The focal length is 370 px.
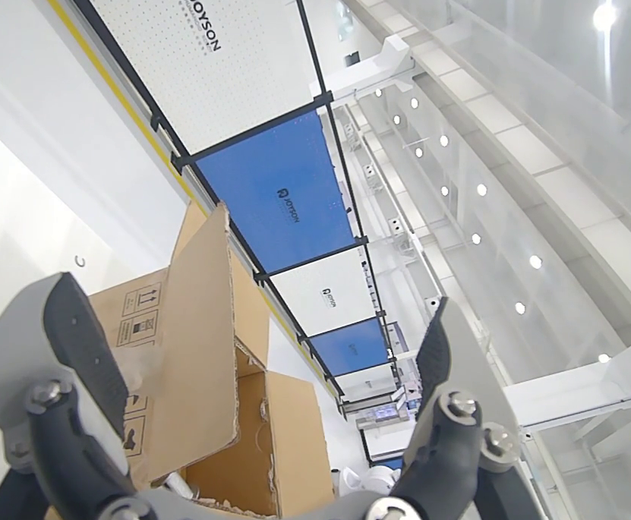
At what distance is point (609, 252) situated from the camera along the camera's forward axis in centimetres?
521.3

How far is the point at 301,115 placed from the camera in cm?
263.0

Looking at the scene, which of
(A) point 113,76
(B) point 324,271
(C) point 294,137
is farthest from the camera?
(B) point 324,271

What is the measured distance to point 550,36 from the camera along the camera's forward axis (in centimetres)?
541.3

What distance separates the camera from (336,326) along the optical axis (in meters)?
4.668

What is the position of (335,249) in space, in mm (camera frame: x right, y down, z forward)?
(194, -103, 3688)

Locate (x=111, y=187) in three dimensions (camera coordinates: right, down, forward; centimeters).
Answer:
(-102.9, -37.9, 172.4)

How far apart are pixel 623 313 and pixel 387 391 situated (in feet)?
11.346

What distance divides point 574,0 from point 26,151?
6287 mm

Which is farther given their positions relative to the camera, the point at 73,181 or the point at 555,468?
the point at 555,468

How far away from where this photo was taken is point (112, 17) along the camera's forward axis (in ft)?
6.274

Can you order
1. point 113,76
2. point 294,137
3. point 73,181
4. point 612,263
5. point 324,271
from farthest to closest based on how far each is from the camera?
point 612,263
point 324,271
point 294,137
point 113,76
point 73,181

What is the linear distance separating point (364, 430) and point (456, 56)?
6.902 metres

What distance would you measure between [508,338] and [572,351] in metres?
1.037

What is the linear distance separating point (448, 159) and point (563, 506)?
6313mm

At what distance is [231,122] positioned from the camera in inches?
100.13

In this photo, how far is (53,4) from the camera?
1694 millimetres

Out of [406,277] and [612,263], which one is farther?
[406,277]

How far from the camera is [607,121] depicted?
5138 mm

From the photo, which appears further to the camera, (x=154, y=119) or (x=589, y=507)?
(x=589, y=507)

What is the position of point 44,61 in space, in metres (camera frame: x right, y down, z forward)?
(-1.216, -0.913, 1.484)

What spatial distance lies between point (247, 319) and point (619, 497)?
25.960ft

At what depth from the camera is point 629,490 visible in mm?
5509
